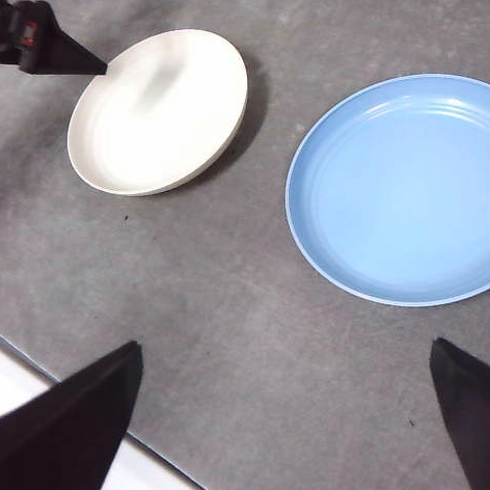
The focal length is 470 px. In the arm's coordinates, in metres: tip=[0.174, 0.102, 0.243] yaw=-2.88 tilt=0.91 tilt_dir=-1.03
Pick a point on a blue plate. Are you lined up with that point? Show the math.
Blue plate: pixel (424, 186)
Spot straight below the gripper: (398, 441)
Error right in the picture: about 0.041 m
Error up in the picture: about 0.186 m
Picture right, in the arm's axes = (cos(yaw), sin(yaw)) = (cos(-2.88), sin(-2.88)) = (-0.966, -0.259)
Picture up, in the arm's axes = (-sin(yaw), cos(yaw)) = (0.259, -0.966)
Move = error right * picture right + error up * picture up = 0.041 * (-0.966, -0.259) + 0.186 * (0.259, -0.966) = (0.009, -0.190) m
Target = tip + move = (0.174, 0.102) + (0.009, -0.190) = (0.183, -0.088) m
Length of the move = sqrt(0.009^2 + (-0.190)^2) = 0.190 m
Lined up (within 0.02 m)? 0.190 >= 0.02, so no
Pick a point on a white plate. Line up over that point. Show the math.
White plate: pixel (159, 110)
Spot straight below the gripper: (398, 441)
Error right in the picture: about -0.212 m
Error up in the picture: about 0.326 m
Picture right, in the arm's axes = (cos(yaw), sin(yaw)) = (cos(-2.88), sin(-2.88)) = (-0.966, -0.259)
Picture up, in the arm's axes = (-sin(yaw), cos(yaw)) = (0.259, -0.966)
Move = error right * picture right + error up * picture up = -0.212 * (-0.966, -0.259) + 0.326 * (0.259, -0.966) = (0.289, -0.260) m
Target = tip + move = (0.174, 0.102) + (0.289, -0.260) = (0.463, -0.158) m
Length of the move = sqrt(0.289^2 + (-0.260)^2) = 0.389 m
Lined up before the move (within 0.02 m)? 0.389 >= 0.02, so no
